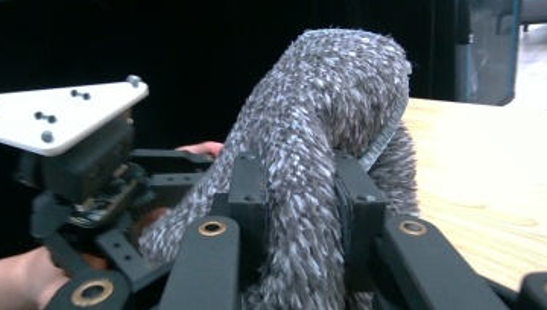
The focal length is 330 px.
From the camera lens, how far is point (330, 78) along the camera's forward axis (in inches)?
4.03

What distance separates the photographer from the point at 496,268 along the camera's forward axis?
267 mm

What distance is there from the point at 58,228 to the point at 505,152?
1.505 ft

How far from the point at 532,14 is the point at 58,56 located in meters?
3.078

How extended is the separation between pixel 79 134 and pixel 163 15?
1.081m

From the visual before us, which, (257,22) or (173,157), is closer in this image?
(173,157)

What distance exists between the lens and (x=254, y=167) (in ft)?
0.286

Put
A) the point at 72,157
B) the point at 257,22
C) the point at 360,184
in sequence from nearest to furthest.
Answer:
the point at 360,184 < the point at 72,157 < the point at 257,22

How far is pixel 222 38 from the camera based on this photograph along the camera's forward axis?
3.968 feet

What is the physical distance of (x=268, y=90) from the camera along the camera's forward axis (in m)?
0.111

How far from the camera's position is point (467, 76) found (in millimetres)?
1543

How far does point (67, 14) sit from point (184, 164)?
992mm

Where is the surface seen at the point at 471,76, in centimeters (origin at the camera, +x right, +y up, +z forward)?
(95.9, 37.9, 161.4)

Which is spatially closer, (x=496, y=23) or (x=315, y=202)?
(x=315, y=202)

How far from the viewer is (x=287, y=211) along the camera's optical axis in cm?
7.7

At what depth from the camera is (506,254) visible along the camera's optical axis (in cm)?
27.6

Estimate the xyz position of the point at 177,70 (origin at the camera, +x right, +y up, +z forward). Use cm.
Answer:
(-33.2, 29.0, 112.9)
